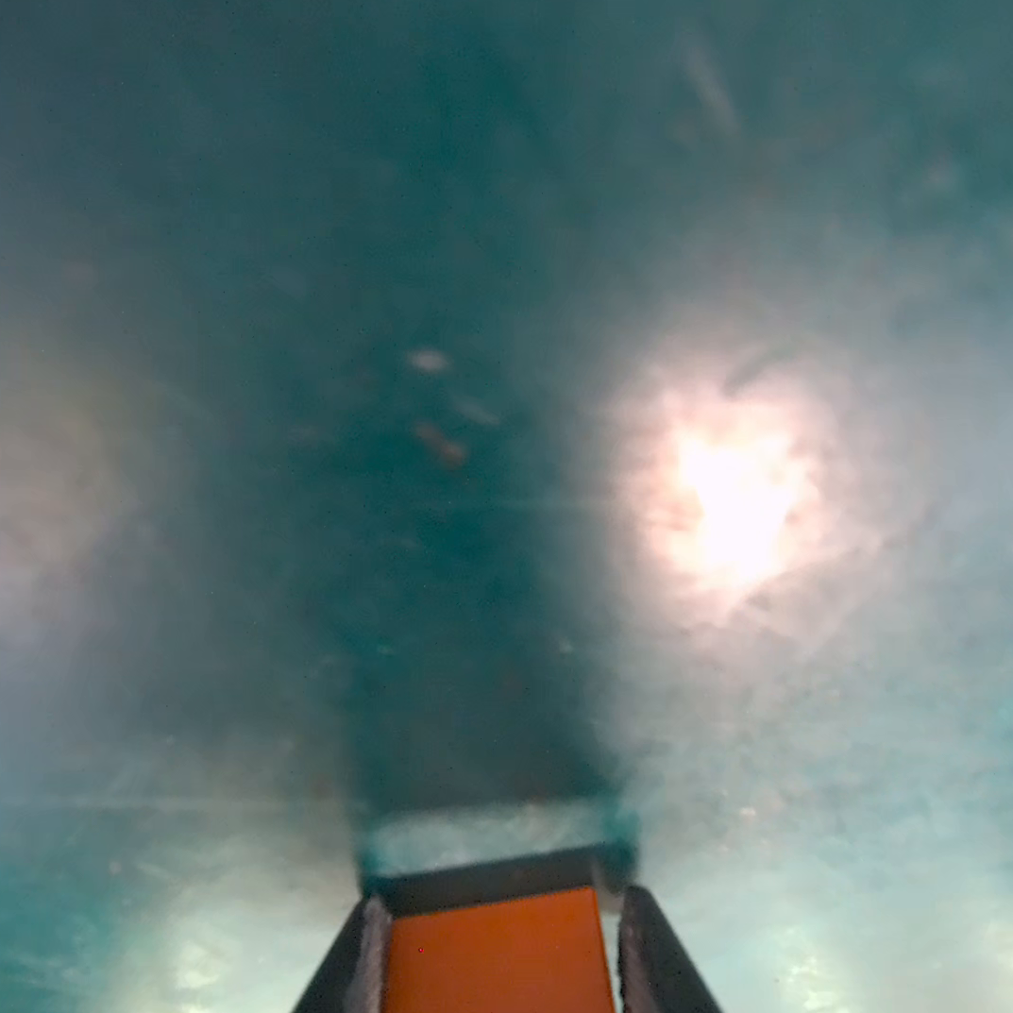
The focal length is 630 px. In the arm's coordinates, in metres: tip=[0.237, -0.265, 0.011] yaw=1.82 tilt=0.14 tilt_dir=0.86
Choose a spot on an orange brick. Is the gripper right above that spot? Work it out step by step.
Orange brick: at (497, 967)
Spot straight below the gripper: (505, 880)
Offset right in the image ≈ -0.001 m
Offset up in the image ≈ -0.006 m
Image right, in the arm's axes = (cos(yaw), sin(yaw)) = (cos(1.82), sin(1.82)) = (-0.247, 0.969)
Image up, in the arm's axes = (-sin(yaw), cos(yaw)) = (-0.969, -0.247)
Move = offset right * image right + offset up * image up = -0.001 * (-0.247, 0.969) + (-0.006) * (-0.969, -0.247) = (0.006, 0.001) m
Goal = tip + move = (0.237, -0.265) + (0.006, 0.001) = (0.243, -0.264) m
Distance to move = sqrt(0.006^2 + 0.001^2) = 0.006 m
Lined up (within 0.02 m)? 0.006 < 0.02, so yes
